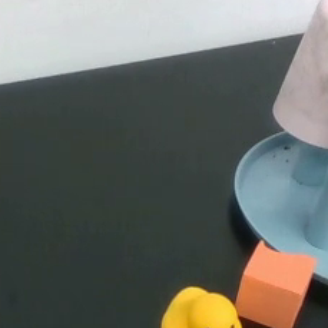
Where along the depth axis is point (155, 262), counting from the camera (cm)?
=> 59.7 cm
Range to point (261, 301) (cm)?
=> 55.6 cm
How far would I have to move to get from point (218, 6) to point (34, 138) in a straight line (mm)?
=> 253 mm
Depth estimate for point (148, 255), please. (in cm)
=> 60.1 cm
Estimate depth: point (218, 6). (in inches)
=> 33.8 in
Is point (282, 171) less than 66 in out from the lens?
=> yes
